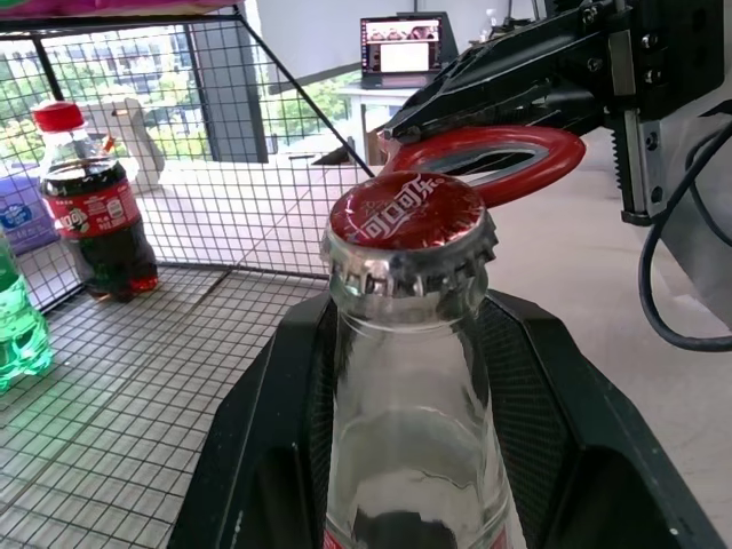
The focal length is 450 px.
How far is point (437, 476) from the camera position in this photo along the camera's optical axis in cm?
9.6

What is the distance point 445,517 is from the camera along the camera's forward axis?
0.10 metres

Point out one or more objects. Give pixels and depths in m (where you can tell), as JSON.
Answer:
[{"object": "still-sealed red crown cap", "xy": [410, 222], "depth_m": 0.077}, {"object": "oval ring", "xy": [504, 159]}]

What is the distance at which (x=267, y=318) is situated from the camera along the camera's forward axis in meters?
0.34

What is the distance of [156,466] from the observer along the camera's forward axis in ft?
0.77

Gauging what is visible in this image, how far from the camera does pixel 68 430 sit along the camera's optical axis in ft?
0.84

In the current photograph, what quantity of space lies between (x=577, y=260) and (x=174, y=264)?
0.36 m

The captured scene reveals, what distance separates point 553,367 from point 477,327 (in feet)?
0.07

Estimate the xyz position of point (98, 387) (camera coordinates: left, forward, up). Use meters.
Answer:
(0.171, 0.287, -0.071)

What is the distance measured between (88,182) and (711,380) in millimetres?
426

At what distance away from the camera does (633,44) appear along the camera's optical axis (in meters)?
0.13

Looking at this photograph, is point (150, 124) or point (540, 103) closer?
point (540, 103)

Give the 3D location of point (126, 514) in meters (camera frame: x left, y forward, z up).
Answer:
(0.112, 0.211, -0.112)

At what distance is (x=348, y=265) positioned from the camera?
7.5cm

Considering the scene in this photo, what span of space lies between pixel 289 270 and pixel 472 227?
33.5cm

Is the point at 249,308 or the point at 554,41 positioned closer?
the point at 554,41

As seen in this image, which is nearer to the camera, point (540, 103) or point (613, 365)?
point (540, 103)

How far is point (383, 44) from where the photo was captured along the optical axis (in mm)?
1624
